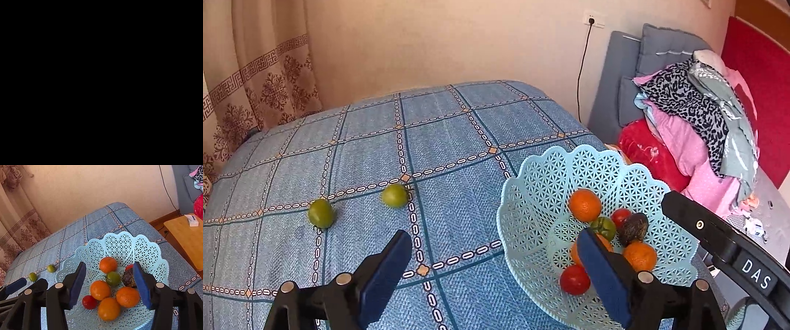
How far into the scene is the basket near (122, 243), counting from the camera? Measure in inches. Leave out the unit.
9.6
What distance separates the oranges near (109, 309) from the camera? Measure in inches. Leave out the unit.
6.0
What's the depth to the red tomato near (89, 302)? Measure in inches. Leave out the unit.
7.4
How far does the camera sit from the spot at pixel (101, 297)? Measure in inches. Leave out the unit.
7.1
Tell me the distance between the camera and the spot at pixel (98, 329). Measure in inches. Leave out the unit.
5.2
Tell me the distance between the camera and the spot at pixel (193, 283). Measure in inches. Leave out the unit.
5.4
